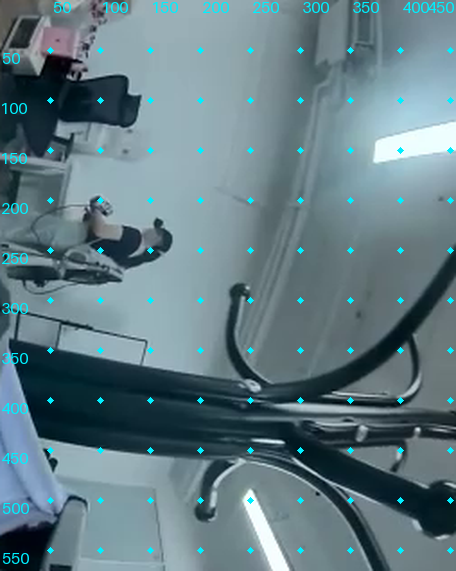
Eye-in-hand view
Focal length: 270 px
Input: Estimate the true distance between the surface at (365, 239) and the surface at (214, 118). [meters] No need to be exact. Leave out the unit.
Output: 2.0
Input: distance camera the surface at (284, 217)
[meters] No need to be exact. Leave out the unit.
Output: 2.7
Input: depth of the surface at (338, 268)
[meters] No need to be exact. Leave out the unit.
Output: 2.9
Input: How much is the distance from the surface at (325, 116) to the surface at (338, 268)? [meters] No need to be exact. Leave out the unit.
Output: 1.5
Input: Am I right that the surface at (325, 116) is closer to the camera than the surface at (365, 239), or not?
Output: Yes
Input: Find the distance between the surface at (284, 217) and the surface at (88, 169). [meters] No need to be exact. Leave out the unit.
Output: 1.9
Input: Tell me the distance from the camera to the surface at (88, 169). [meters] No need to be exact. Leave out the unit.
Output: 2.2
